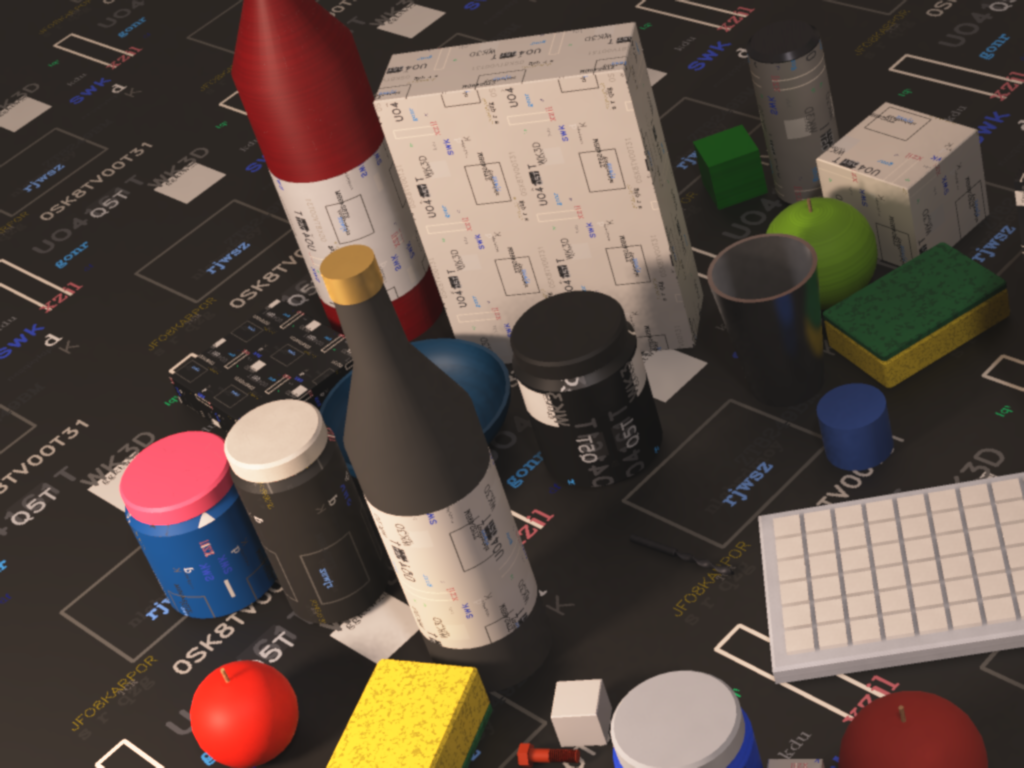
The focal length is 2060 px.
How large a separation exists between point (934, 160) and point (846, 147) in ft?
0.222

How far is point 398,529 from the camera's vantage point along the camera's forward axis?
1159 mm

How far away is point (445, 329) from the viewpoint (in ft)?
5.018

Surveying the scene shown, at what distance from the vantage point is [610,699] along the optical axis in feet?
3.966

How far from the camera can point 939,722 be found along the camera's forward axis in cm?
104.9

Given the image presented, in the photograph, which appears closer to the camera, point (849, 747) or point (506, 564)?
point (849, 747)

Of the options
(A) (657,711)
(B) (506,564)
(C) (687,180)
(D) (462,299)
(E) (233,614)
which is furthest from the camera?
(C) (687,180)

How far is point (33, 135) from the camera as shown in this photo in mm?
1929

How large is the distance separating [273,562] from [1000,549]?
1.462ft

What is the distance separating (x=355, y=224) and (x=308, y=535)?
28.6 centimetres

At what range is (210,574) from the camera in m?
1.319

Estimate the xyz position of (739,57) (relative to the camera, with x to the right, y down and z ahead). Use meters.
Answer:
(0.190, -0.273, 1.716)

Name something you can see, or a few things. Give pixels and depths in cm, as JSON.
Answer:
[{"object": "jar", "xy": [585, 388], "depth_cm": 129.3}, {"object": "cube", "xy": [730, 167], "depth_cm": 153.7}]

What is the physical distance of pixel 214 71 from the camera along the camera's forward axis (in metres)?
1.934

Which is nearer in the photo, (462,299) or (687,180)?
(462,299)

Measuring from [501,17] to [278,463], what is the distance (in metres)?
0.759

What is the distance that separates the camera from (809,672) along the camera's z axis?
1.176 m

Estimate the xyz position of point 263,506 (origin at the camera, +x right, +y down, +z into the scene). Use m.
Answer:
(-0.151, 0.074, 1.250)
